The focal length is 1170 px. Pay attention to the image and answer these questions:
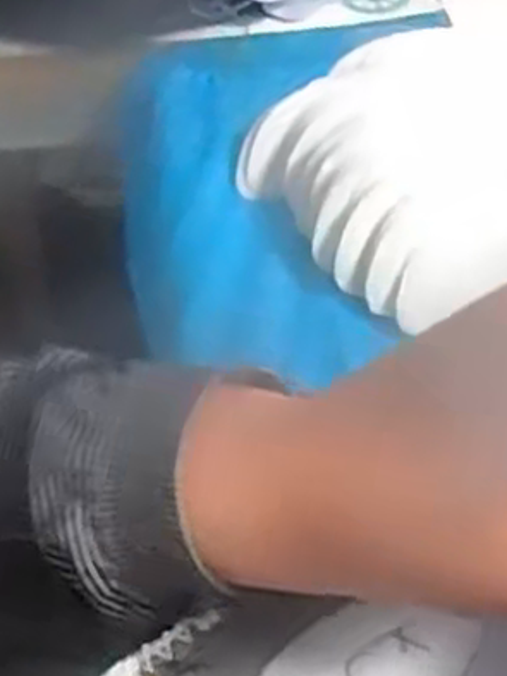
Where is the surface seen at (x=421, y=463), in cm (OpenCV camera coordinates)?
(3.8, 2.8, 26.6)

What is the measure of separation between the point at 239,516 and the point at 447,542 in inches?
2.04

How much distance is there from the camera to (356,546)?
27.7 cm

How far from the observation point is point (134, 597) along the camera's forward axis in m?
0.317

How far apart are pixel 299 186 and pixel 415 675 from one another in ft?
0.926

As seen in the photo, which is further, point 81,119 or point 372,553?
point 81,119

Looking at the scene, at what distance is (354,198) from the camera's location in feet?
1.689

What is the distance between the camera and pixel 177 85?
2.162 ft

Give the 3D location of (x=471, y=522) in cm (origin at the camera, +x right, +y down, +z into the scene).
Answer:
(4.9, 4.1, 26.2)

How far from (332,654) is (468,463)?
0.090m

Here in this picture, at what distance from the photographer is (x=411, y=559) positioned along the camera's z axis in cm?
27.3

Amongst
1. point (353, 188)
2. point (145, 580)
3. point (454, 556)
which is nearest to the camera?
point (454, 556)

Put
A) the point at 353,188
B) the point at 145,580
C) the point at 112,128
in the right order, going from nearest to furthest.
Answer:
the point at 145,580, the point at 353,188, the point at 112,128

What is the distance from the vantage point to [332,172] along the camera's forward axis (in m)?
0.530

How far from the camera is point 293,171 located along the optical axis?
1.836 feet

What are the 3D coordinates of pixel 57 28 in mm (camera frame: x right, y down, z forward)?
(-112, -178, 676)

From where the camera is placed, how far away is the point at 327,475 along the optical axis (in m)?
0.276

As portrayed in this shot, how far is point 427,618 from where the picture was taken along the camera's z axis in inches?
13.01

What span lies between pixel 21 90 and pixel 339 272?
26.5cm

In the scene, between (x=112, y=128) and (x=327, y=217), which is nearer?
(x=327, y=217)

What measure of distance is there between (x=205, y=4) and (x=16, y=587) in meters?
0.337

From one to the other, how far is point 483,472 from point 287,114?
13.75 inches

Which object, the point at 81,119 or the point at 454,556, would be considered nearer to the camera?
the point at 454,556
